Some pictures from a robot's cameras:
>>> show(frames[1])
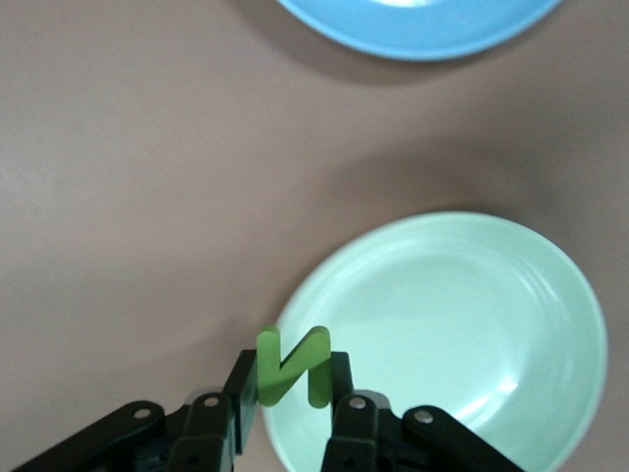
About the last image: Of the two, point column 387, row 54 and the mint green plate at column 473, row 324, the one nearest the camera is point column 387, row 54.
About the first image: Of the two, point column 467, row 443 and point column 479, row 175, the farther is point column 479, row 175.
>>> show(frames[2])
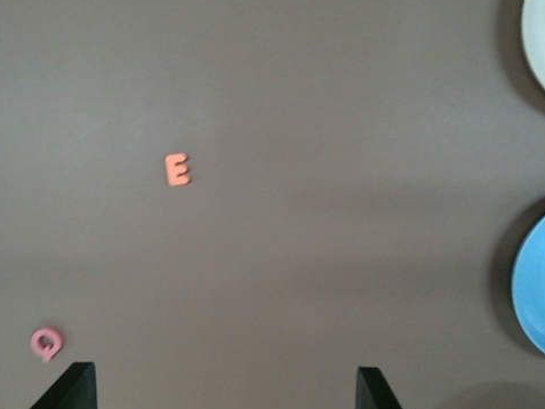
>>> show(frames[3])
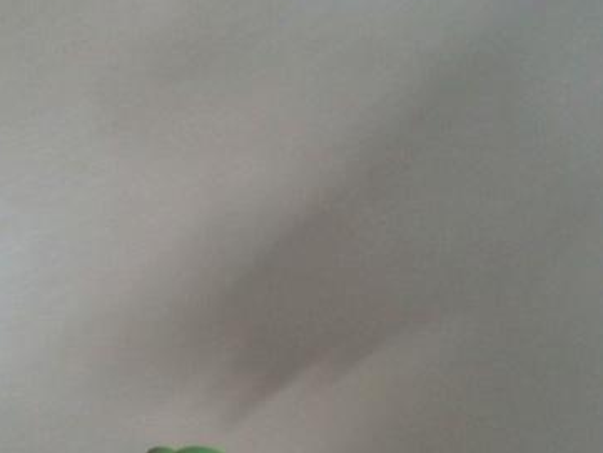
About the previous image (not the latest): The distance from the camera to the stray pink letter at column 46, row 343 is 48.2 cm.
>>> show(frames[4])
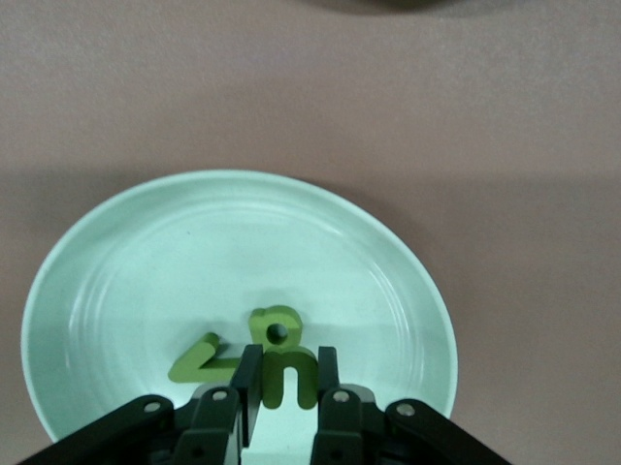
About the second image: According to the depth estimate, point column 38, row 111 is 45.8 cm from the camera.
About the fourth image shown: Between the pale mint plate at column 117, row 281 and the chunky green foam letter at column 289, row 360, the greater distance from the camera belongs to the pale mint plate.
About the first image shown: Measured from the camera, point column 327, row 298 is 21.3 cm away.
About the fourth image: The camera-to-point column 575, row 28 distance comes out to 15.0 cm.
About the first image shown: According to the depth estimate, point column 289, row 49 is 19.3 cm from the camera.
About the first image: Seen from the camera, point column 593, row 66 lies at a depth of 20.9 cm.
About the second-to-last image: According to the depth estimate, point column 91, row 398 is 21.2 cm from the camera.
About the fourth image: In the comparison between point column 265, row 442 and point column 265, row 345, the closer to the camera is point column 265, row 345.
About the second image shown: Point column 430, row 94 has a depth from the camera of 47.4 cm.
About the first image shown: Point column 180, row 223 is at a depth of 20.7 cm.
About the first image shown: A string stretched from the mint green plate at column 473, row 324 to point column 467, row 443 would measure 14.6 cm.
